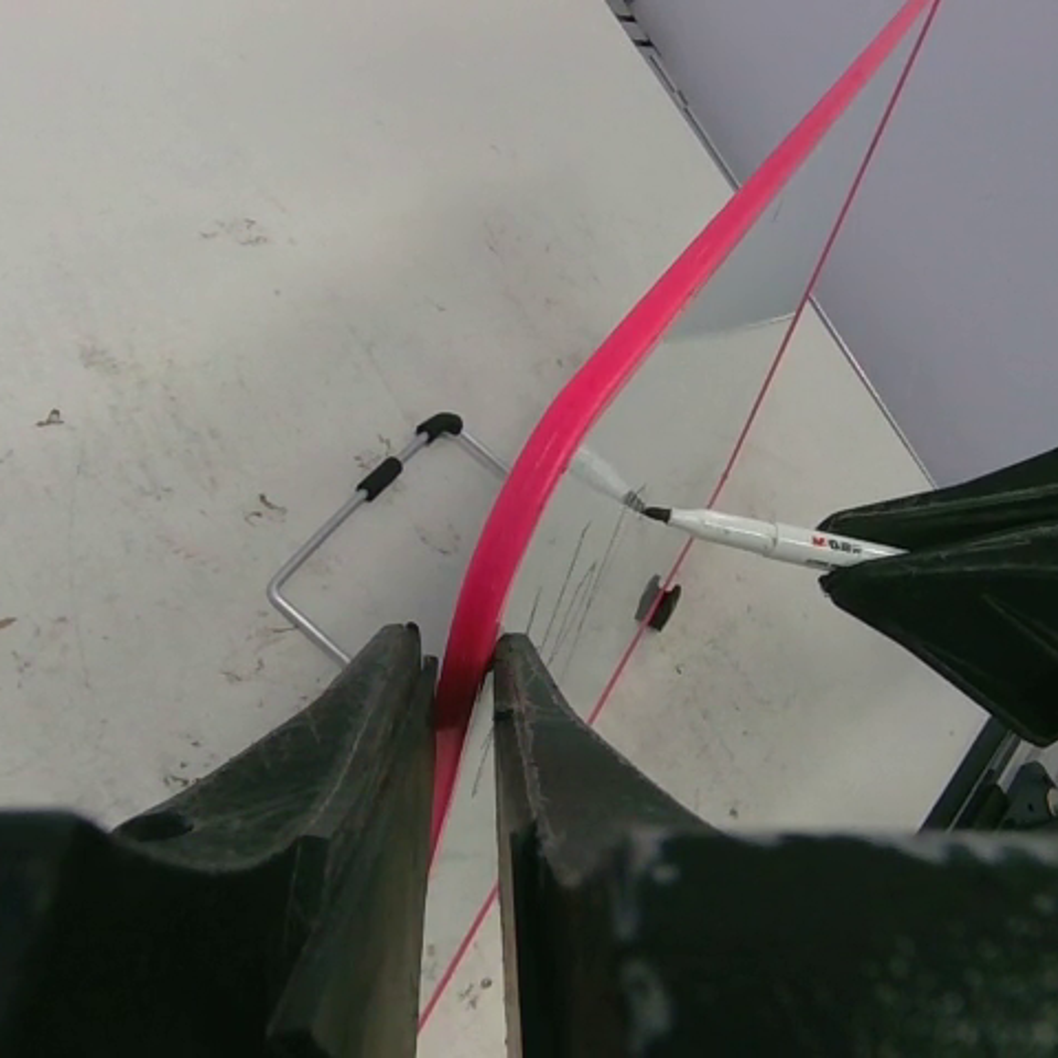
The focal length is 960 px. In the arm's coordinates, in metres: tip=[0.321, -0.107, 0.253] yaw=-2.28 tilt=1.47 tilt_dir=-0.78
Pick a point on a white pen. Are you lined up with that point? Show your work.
White pen: at (796, 545)
Spot straight below the gripper: (75, 904)
Gap right in the image ≈ 0.119 m
Gap up in the image ≈ 0.072 m
Image right, in the arm's axes = (cos(yaw), sin(yaw)) = (cos(-2.28), sin(-2.28)) = (-0.651, -0.759)
Image up, in the arm's axes = (-sin(yaw), cos(yaw)) = (0.759, -0.651)
Move = gap right * image right + gap up * image up = 0.119 * (-0.651, -0.759) + 0.072 * (0.759, -0.651) = (-0.023, -0.137) m
Target = tip + move = (0.321, -0.107) + (-0.023, -0.137) = (0.298, -0.244) m
Distance to move = sqrt((-0.023)^2 + (-0.137)^2) = 0.139 m
Lined up (within 0.02 m)? 0.139 >= 0.02, so no
